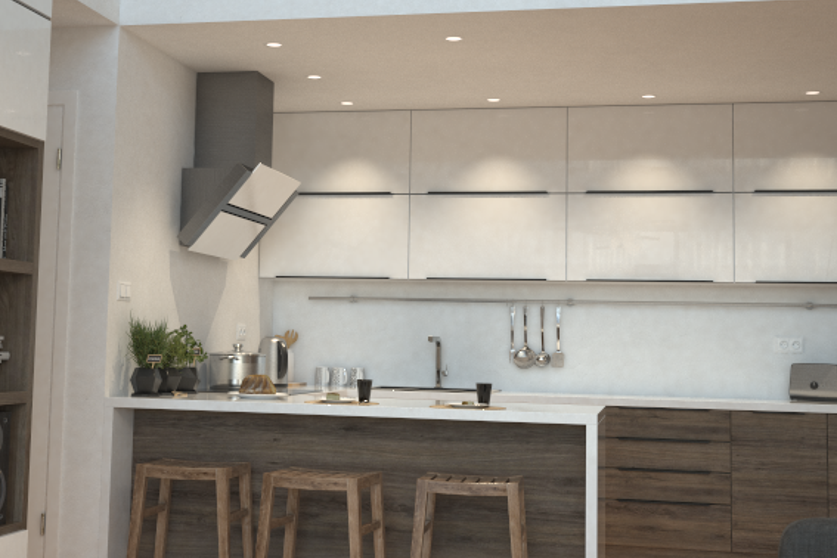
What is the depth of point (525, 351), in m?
7.263
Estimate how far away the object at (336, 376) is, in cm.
750.9
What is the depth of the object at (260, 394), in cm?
558.8
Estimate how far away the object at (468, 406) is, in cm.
516.5
